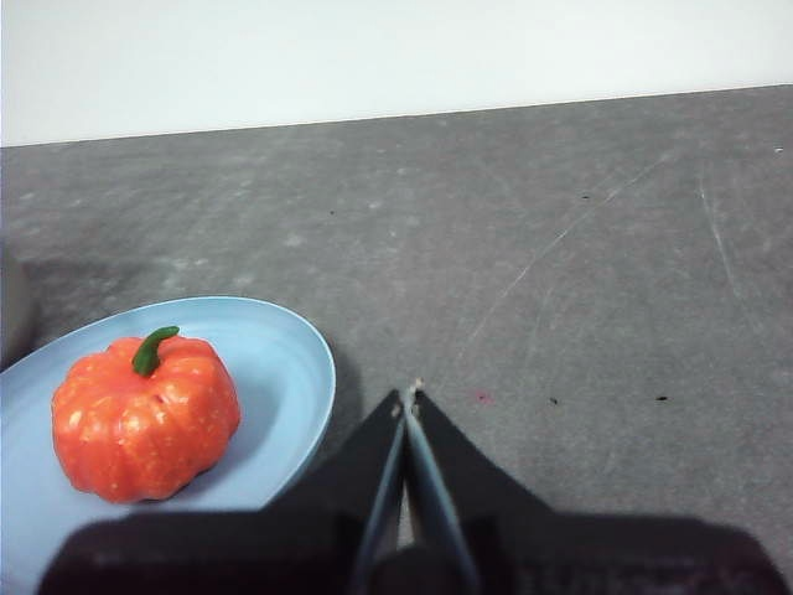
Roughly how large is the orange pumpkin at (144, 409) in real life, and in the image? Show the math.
True size ~ 7.8 cm
Opposite edges: (136, 337), (155, 500)
Apparent size = sqrt((155 - 136)**2 + (500 - 337)**2) = 164 px
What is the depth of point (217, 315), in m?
0.358
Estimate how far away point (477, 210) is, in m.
0.485
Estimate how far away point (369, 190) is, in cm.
54.7
